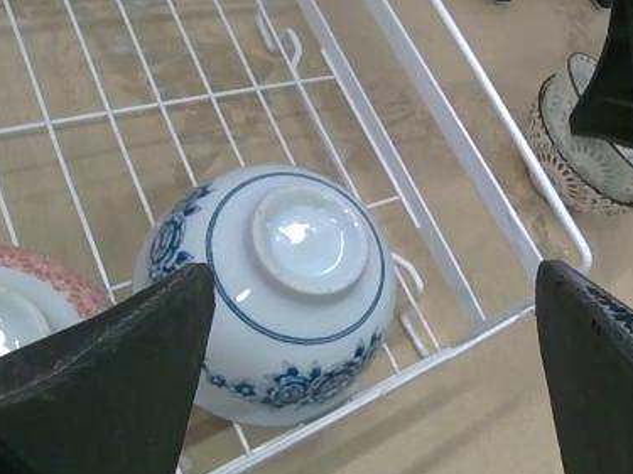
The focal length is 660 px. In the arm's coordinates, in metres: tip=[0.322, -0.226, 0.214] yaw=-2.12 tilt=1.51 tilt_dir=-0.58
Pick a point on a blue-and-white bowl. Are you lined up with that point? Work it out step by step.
Blue-and-white bowl: at (297, 257)
Going straight down, the gripper lands at: (192, 472)
Offset right in the image ≈ 0.008 m
Offset up in the image ≈ 0.058 m
Image right, in the arm's axes = (cos(yaw), sin(yaw)) = (cos(-2.12), sin(-2.12)) = (-0.522, -0.853)
Image up, in the arm's axes = (-sin(yaw), cos(yaw)) = (0.853, -0.522)
Move = offset right × image right + offset up × image up = 0.008 × (-0.522, -0.853) + 0.058 × (0.853, -0.522) = (0.045, -0.037) m
Goal = tip + move = (0.322, -0.226) + (0.045, -0.037) = (0.367, -0.263) m
Distance to move = √(0.045² + (-0.037)²) = 0.058 m
Lined up (within 0.02 m)? 0.058 ≥ 0.02, so no
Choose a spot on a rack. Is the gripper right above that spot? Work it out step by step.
Rack: at (238, 17)
Going straight down, the gripper lands at: (192, 472)
Offset right in the image ≈ -0.027 m (as if seen from straight overhead; perspective puts the point's pixel right of the landing spot)
Offset up in the image ≈ 0.280 m
Image right, in the arm's axes = (cos(yaw), sin(yaw)) = (cos(-2.12), sin(-2.12)) = (-0.522, -0.853)
Image up, in the arm's axes = (-sin(yaw), cos(yaw)) = (0.853, -0.522)
Move = offset right × image right + offset up × image up = -0.027 × (-0.522, -0.853) + 0.280 × (0.853, -0.522) = (0.253, -0.123) m
Goal = tip + move = (0.322, -0.226) + (0.253, -0.123) = (0.575, -0.349) m
Distance to move = √(0.253² + (-0.123)²) = 0.281 m
Lined up (within 0.02 m)? 0.281 ≥ 0.02, so no
